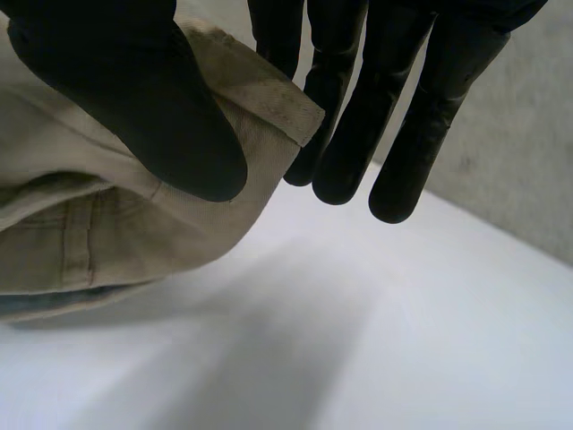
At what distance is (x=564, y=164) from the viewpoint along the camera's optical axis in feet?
1.744

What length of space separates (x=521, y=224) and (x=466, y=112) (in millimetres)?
210

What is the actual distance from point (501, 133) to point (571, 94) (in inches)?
3.80

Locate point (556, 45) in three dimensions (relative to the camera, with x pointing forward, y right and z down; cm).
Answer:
(49.2, 38.4, -23.4)

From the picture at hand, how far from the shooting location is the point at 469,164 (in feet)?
1.945

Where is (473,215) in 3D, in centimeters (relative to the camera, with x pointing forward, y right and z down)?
(60.2, 32.5, 0.6)

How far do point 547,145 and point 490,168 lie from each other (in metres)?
0.082

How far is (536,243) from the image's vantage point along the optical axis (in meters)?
0.586

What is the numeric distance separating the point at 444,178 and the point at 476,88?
0.153 m

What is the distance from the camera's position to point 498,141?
56.2cm

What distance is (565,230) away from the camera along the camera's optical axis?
1.842 ft

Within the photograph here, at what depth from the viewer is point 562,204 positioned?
551 millimetres

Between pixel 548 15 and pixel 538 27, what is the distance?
0.052ft

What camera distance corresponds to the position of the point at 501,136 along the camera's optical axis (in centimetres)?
55.7

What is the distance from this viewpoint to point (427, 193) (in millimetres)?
609

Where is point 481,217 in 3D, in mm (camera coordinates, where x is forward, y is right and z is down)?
(612, 345, 9)

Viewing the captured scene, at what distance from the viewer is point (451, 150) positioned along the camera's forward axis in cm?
59.9

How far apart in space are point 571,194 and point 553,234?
0.228ft
